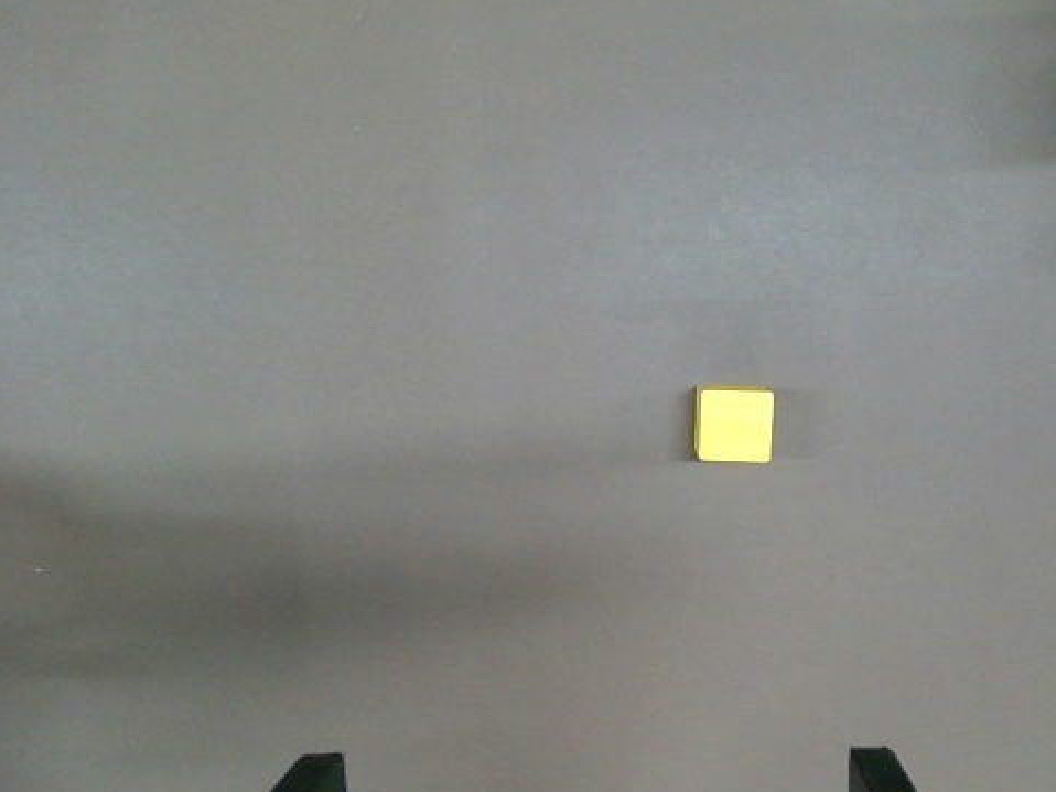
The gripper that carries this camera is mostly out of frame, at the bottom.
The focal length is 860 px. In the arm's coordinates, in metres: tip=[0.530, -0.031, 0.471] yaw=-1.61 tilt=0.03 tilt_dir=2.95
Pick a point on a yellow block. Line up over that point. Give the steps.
Yellow block: pixel (730, 413)
Going straight down, the gripper lands at: (637, 443)
Gap right in the picture: about 0.065 m
Gap up in the picture: about 0.027 m
Picture right, in the arm's axes = (cos(yaw), sin(yaw)) = (cos(-1.61), sin(-1.61)) = (-0.039, -0.999)
Picture up, in the arm's axes = (-sin(yaw), cos(yaw)) = (0.999, -0.039)
Move = gap right * picture right + gap up * picture up = 0.065 * (-0.039, -0.999) + 0.027 * (0.999, -0.039) = (0.024, -0.066) m
Goal = tip + move = (0.530, -0.031) + (0.024, -0.066) = (0.554, -0.097) m
Distance to move = sqrt(0.024^2 + (-0.066)^2) = 0.070 m
Lined up to begin with (within 0.02 m)? 0.070 >= 0.02, so no
